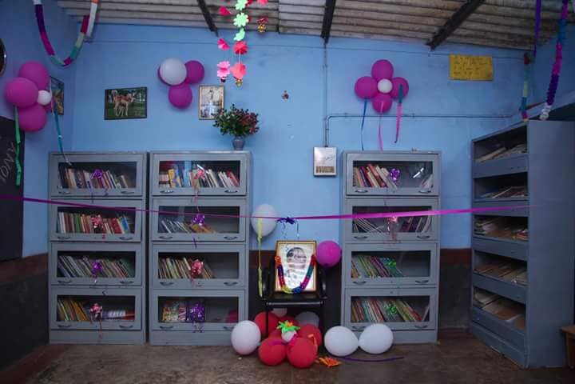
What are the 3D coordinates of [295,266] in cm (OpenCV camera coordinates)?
(8, 71, 356)

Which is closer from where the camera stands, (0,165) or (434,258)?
(0,165)

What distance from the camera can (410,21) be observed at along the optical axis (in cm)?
353

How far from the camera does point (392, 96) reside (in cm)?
377

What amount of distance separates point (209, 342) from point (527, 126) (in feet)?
10.8

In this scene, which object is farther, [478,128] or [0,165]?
[478,128]

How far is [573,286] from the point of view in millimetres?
2986

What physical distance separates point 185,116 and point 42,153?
1331mm

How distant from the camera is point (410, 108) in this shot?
387 cm

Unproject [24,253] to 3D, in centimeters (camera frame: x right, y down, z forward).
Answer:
(-222, 52, 313)

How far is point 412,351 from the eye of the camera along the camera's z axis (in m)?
3.30

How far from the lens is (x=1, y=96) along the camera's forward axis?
291 centimetres

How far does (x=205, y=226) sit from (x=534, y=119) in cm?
315

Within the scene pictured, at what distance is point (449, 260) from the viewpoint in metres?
3.80

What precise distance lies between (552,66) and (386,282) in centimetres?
268

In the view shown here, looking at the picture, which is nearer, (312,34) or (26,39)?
(26,39)

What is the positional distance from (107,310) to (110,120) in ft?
6.15

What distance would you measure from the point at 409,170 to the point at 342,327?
1.60 metres

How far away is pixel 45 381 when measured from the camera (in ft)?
9.04

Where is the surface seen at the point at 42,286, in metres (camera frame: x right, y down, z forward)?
(-2.19, 0.85, 3.32)

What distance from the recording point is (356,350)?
333cm
